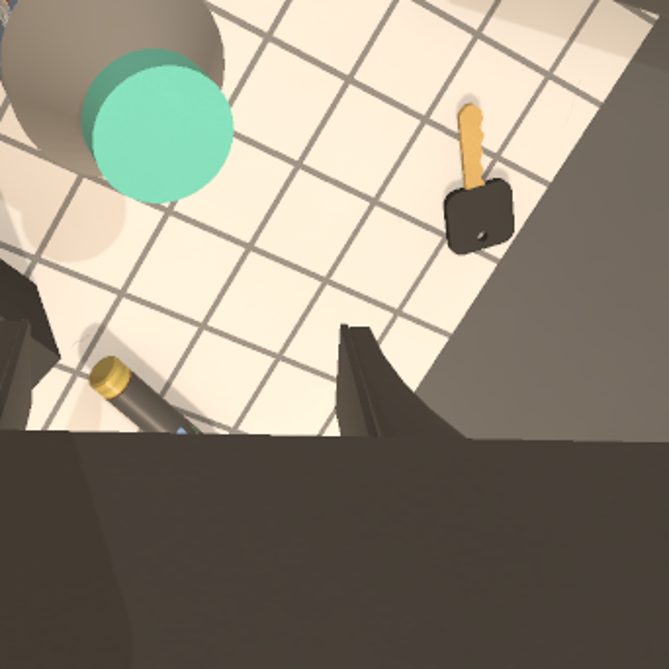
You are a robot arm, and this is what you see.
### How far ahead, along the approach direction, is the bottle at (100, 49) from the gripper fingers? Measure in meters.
About 0.12 meters.

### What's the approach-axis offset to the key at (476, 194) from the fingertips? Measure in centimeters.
About 28 centimeters.

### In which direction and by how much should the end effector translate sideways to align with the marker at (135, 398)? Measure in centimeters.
Left: 2 centimeters.

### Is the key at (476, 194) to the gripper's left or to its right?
Right.

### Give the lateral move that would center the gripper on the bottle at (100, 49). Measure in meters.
Left: 0.02 meters.

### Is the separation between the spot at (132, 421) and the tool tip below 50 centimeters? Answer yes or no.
Yes.

